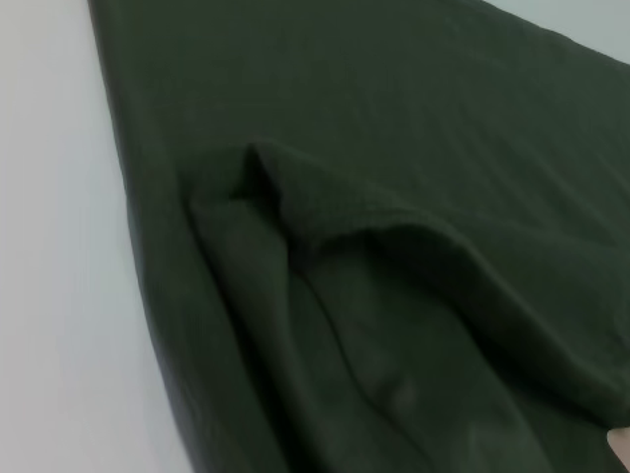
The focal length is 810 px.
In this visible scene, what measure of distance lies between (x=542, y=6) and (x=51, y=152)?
0.481 metres

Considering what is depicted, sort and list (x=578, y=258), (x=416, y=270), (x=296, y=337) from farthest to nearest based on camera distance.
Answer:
(x=578, y=258) → (x=416, y=270) → (x=296, y=337)

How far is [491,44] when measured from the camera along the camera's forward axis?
504 millimetres

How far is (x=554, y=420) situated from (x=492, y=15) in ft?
1.050

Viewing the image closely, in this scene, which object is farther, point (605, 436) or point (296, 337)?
point (605, 436)

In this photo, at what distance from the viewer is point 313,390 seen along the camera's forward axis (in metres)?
0.233

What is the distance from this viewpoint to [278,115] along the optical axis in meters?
0.320

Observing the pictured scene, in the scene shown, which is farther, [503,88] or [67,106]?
[503,88]

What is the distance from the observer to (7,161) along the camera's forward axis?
0.230 meters

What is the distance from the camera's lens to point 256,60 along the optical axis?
33.6 centimetres

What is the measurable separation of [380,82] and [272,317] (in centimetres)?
18.6

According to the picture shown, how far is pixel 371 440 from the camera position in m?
0.232

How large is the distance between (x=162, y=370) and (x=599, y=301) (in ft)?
0.761

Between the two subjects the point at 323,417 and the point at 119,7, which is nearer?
the point at 323,417

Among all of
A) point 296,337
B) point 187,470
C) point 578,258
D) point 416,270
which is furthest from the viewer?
point 578,258

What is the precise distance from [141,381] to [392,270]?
112 mm

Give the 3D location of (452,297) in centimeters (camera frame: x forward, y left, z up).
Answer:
(29.8, -5.0, -2.2)

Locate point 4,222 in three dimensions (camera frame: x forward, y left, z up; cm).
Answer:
(21.6, 8.2, 0.4)

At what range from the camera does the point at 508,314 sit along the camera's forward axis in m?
0.299

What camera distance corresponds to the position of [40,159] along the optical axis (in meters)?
0.238

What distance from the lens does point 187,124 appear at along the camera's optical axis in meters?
0.279

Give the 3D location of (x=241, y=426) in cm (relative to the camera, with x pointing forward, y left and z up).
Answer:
(21.6, 1.9, -5.0)

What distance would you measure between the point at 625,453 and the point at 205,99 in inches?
8.04
